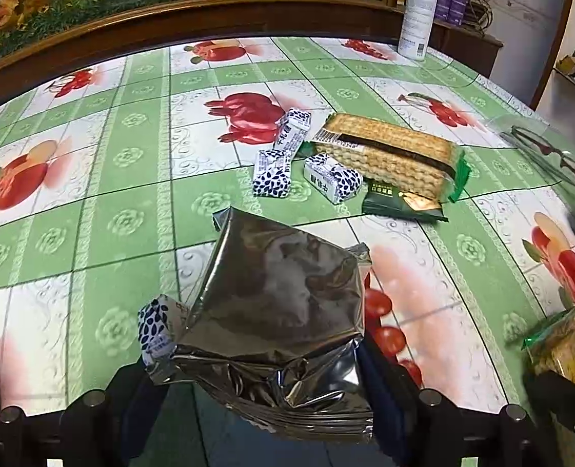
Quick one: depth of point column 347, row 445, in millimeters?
101 millimeters from the camera.
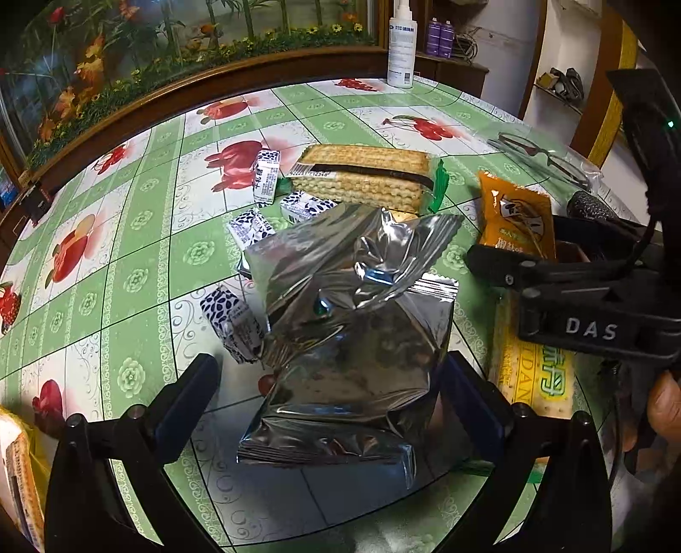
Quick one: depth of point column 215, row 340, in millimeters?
120 millimeters from the camera.
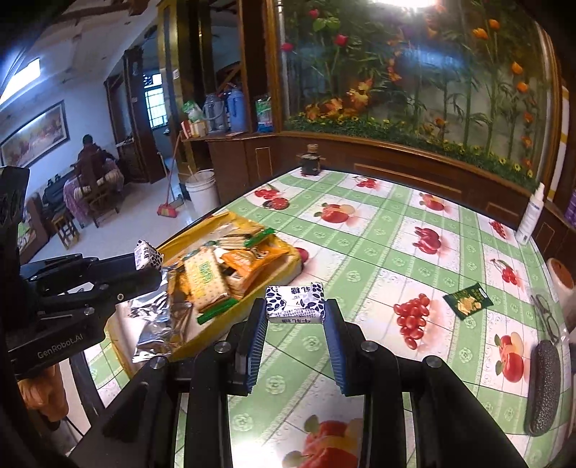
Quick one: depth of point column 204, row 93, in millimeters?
1664 millimeters from the camera.
